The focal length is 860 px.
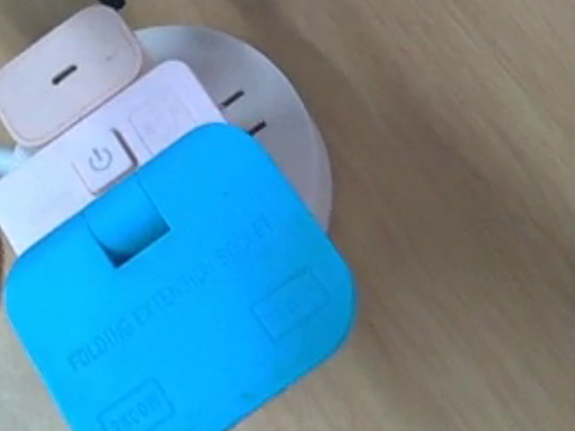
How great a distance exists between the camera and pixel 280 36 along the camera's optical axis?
298mm

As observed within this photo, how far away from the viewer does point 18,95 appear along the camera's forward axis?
23.1cm

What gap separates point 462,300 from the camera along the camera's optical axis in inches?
10.47

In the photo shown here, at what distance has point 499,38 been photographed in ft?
0.93

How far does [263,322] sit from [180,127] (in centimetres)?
5.4

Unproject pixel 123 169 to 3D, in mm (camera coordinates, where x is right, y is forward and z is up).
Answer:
(-38, 200, 11)

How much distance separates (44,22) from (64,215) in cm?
14.4

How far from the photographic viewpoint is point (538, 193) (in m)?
0.27

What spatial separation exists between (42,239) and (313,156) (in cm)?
10.1

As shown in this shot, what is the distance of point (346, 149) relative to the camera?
0.931ft

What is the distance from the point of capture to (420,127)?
0.922 ft

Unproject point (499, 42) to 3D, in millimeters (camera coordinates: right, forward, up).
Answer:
(70, 283, 57)

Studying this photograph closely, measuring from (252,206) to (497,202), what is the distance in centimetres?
11.9

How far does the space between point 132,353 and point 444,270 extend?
0.409ft

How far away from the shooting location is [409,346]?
0.871ft

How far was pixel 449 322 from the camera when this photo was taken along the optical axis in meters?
0.27

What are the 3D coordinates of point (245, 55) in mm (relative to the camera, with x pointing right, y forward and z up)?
(-13, 268, 50)
